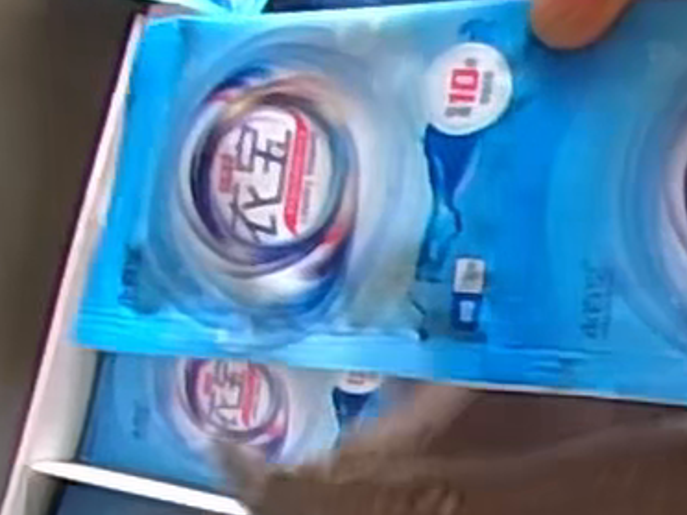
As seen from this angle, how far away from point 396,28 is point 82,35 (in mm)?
281

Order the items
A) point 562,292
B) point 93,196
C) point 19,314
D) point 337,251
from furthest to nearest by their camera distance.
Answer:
point 19,314 → point 93,196 → point 337,251 → point 562,292

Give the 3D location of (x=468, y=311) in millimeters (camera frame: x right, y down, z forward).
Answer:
(20, 9, 220)

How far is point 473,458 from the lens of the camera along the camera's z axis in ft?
0.787

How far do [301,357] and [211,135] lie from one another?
1.79 inches

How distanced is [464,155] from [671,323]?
0.045 m

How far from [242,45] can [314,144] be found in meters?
0.026

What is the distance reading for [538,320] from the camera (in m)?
0.214

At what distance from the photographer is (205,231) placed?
249 millimetres

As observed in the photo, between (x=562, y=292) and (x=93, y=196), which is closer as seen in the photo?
(x=562, y=292)

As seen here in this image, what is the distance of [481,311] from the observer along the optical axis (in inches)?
8.63

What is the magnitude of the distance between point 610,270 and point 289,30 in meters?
0.077

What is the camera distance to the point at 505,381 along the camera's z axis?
0.215 meters

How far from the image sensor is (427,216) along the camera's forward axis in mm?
226

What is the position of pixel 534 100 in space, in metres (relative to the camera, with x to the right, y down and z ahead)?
(0.031, -0.026, 0.224)

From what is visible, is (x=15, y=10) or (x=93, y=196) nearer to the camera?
(x=93, y=196)

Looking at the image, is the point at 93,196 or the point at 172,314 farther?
the point at 93,196

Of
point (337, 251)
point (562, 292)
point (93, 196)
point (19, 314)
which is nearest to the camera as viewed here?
point (562, 292)

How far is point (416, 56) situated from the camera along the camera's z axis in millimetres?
233

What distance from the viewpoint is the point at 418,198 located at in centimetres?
22.8

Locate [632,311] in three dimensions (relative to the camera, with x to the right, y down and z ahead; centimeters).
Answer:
(4.4, 0.8, 20.6)

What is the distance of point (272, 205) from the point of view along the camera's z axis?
0.243 meters

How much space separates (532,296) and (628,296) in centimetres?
1.6
